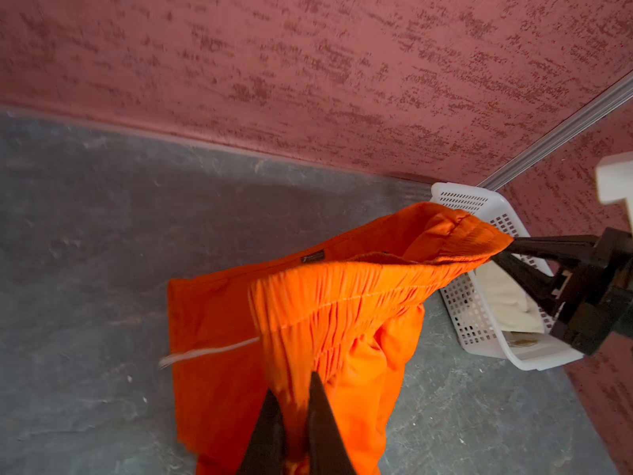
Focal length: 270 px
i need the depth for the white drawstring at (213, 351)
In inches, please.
13.2
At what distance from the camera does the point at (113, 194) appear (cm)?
38.2
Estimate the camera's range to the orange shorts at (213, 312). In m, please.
0.366
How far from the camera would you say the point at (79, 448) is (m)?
0.254
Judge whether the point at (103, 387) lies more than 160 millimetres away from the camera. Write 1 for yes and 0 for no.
1
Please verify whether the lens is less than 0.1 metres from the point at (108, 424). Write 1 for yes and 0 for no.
0
